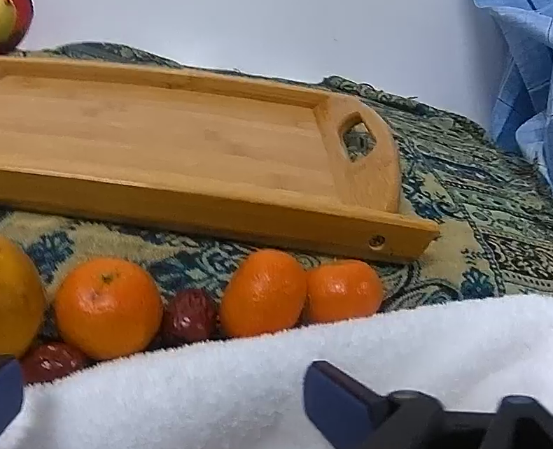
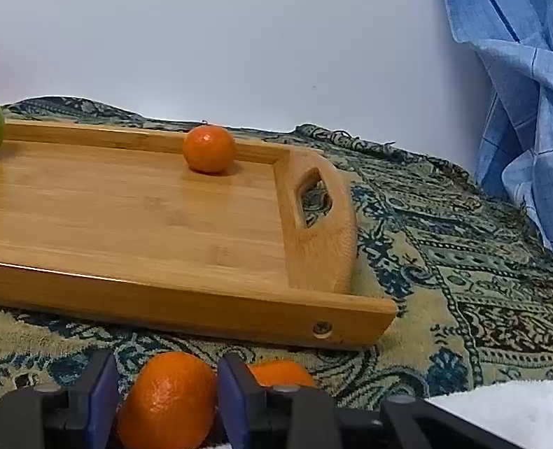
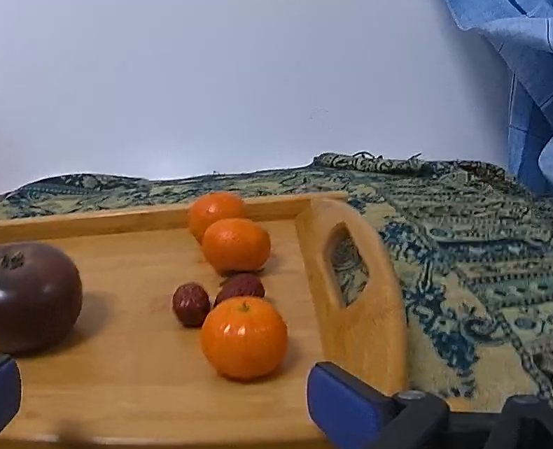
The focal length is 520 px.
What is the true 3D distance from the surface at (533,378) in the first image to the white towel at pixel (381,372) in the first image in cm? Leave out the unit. 7.6
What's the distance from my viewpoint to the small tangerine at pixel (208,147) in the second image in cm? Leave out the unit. 39.2
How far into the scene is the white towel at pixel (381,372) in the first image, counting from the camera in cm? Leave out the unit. 18.8
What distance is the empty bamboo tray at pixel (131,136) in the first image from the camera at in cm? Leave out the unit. 35.1
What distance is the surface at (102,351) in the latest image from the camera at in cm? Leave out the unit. 24.0
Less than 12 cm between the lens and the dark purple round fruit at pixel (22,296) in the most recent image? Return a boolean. false
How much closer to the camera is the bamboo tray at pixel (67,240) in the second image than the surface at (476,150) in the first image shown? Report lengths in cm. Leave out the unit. 28.3
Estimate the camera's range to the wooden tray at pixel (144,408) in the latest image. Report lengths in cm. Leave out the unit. 19.9
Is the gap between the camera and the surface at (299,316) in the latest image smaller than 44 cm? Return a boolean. true
